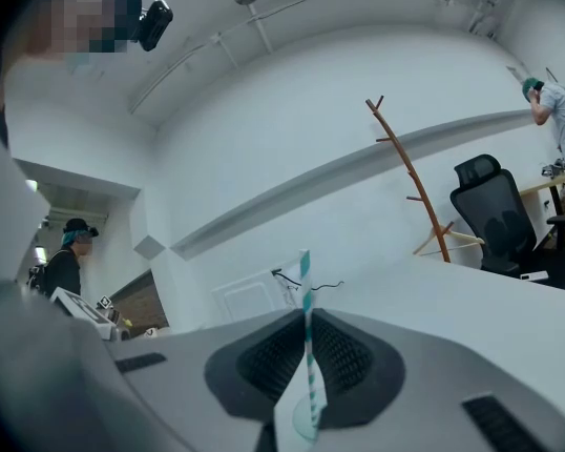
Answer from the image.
Input: Say the depth of pixel (369,178).
Output: Somewhere near 97.7 cm.
Input: From this vantage point, how far off is pixel (379,252)?
Output: 92.1 cm from the camera.
Input: distance from camera to pixel (246,207)?
Output: Around 120.2 cm.
Input: What distance is there between pixel (246,207) and pixel (255,298)?
Output: Best guess: 79.9 cm.
Input: pixel (346,162) further from lens than pixel (164,205)
Yes or no?
Output: no
Input: Which lies at a shorter distance from the camera: pixel (431,300) or pixel (255,298)?
Output: Pixel (431,300).
